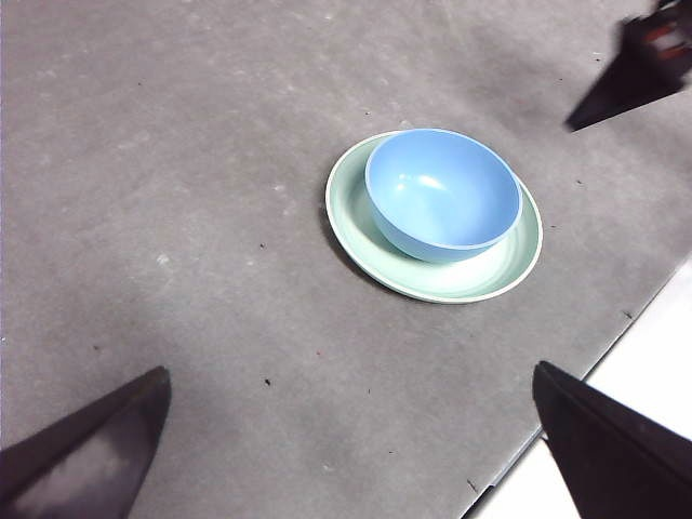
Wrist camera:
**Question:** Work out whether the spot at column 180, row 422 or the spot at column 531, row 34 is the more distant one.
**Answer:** spot at column 531, row 34

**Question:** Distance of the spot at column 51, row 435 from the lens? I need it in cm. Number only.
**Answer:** 8.9

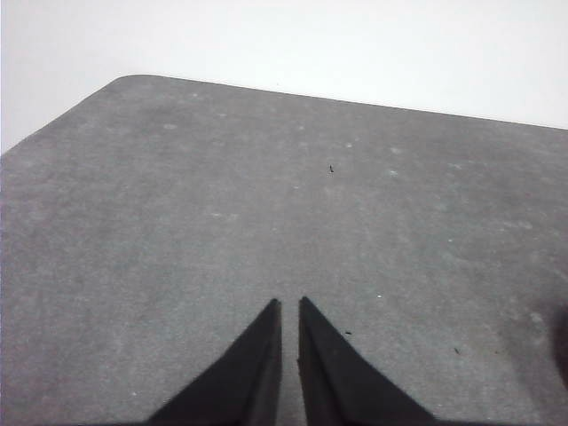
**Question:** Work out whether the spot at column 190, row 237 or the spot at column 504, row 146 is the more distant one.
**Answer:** spot at column 504, row 146

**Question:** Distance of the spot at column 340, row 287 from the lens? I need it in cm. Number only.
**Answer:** 30.6

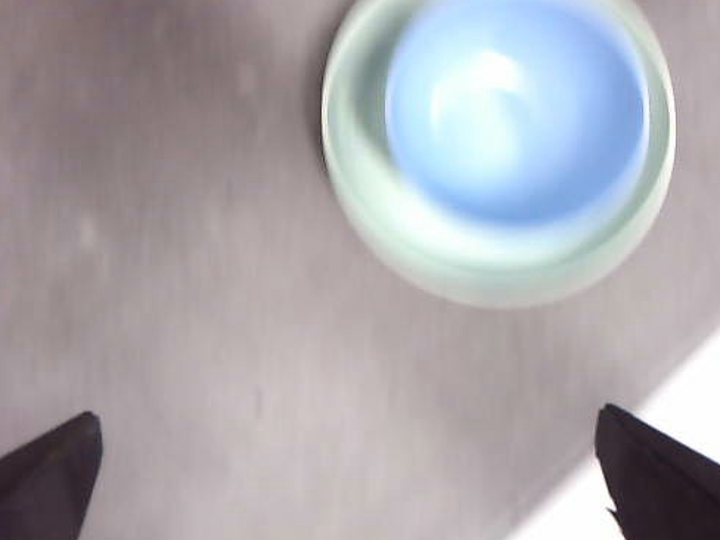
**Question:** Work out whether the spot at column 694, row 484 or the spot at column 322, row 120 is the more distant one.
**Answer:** spot at column 322, row 120

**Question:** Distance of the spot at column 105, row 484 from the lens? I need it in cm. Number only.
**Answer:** 36.8

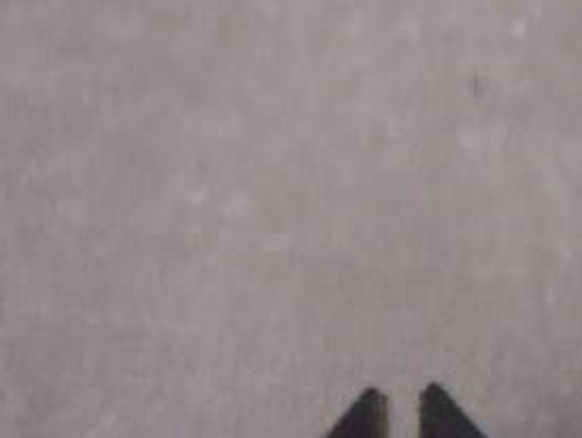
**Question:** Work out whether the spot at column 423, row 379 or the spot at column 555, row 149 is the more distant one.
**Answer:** spot at column 555, row 149

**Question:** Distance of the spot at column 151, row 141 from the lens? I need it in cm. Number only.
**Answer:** 39.9

